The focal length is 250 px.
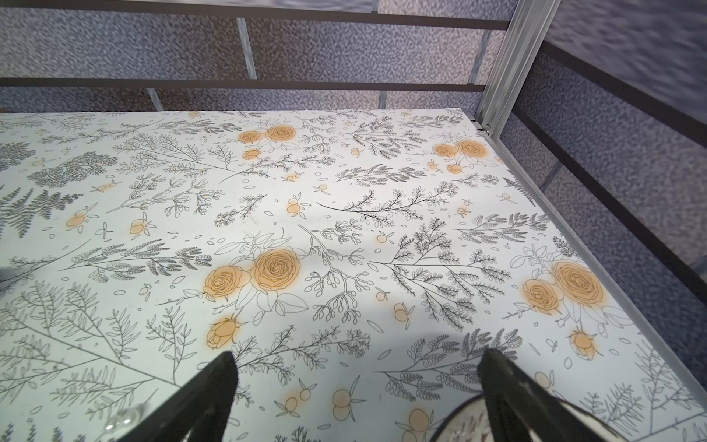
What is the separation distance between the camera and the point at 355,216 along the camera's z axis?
0.812ft

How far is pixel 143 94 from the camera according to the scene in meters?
0.39

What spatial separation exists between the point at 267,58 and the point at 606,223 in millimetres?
492

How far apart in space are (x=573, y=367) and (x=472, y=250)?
0.10 metres

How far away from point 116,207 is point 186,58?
25.2 centimetres

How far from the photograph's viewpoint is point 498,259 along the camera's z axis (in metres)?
0.22

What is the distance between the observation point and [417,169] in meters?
0.30

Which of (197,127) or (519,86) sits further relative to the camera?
(519,86)

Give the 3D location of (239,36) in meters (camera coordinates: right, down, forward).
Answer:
(-0.171, -0.253, 0.361)

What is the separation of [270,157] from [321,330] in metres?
0.21

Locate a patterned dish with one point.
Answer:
(471, 424)

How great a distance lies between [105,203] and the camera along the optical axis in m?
0.24

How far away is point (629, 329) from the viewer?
18.8cm

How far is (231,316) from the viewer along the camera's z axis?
17.8 centimetres

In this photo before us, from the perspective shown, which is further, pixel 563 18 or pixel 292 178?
pixel 563 18

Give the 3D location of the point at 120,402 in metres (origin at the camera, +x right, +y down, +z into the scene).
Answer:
(-0.137, 0.097, 0.144)

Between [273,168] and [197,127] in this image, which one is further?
[197,127]

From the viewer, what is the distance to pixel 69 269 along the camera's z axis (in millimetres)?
195
